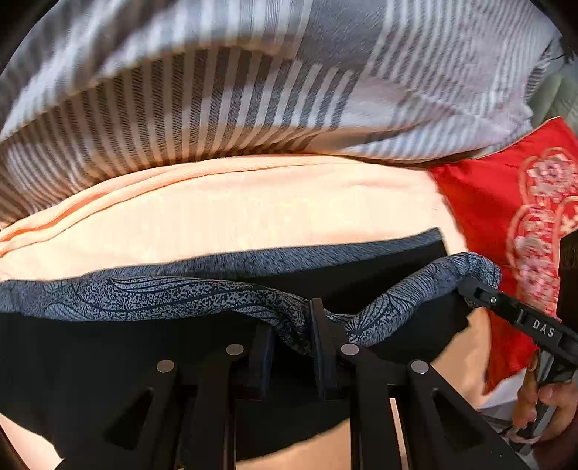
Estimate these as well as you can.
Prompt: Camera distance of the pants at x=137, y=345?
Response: approximately 108 mm

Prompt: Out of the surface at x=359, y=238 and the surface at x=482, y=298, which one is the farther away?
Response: the surface at x=359, y=238

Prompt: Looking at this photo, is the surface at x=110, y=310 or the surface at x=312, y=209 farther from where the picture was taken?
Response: the surface at x=312, y=209

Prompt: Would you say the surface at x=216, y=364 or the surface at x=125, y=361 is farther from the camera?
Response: the surface at x=125, y=361

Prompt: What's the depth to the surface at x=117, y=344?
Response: approximately 103 mm

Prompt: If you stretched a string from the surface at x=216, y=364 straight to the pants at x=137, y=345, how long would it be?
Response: approximately 82 mm

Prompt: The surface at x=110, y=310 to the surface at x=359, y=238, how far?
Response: approximately 204 mm

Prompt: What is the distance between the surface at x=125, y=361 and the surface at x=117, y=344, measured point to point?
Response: approximately 12 mm

